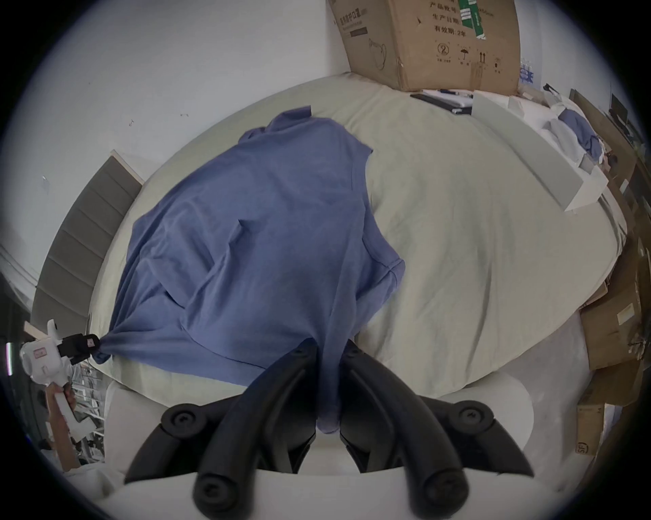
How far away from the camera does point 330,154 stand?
26.1 centimetres

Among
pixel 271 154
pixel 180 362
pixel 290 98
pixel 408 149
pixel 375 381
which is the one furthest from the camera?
pixel 290 98

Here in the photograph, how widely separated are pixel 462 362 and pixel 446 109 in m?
0.465

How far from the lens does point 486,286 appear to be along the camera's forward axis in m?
0.133

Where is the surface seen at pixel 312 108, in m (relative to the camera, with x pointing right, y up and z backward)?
(-0.035, 0.408, -0.412)

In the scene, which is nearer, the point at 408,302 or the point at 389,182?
the point at 408,302

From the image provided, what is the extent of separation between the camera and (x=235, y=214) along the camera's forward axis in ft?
0.813

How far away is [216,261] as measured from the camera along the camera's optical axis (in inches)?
8.21

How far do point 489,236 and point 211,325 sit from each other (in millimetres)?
302

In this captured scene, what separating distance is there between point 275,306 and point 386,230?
130 millimetres

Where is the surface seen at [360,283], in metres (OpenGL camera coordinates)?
(0.030, -0.020, -0.162)

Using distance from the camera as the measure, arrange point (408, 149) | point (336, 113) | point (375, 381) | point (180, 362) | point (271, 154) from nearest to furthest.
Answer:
1. point (375, 381)
2. point (180, 362)
3. point (408, 149)
4. point (271, 154)
5. point (336, 113)

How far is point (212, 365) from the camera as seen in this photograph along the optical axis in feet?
0.504

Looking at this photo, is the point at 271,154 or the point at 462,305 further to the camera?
the point at 271,154

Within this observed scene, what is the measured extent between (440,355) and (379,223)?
5.38 inches

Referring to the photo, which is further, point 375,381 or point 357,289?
point 357,289

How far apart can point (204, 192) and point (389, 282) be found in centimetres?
34.7

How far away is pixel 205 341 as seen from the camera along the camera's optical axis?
16.4 cm

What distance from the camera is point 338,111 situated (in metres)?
0.354

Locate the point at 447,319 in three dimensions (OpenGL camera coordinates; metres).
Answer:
(0.100, -0.049, -0.133)

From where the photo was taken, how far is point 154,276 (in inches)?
8.63

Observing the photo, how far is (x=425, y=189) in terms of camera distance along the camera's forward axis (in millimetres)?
196

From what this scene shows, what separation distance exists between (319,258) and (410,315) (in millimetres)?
97
